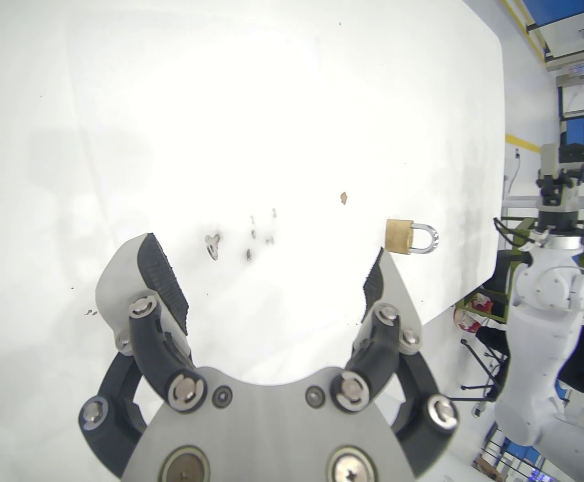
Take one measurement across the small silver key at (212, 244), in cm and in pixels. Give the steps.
True size ≈ 2.0 cm
Endpoints: (212, 236), (212, 259)
Size in the image = 259 − 236 = 23 px
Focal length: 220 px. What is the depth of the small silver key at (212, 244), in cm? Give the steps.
Depth = focal length × true size / size in the image = 220 × 2.0 / 23 = 19.1 cm
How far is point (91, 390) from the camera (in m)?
0.152
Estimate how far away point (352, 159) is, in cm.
25.2
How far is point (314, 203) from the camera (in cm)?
23.3
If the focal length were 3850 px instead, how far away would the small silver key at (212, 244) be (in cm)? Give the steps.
Depth = focal length × true size / size in the image = 3850 × 2.0 / 23 = 334.8 cm
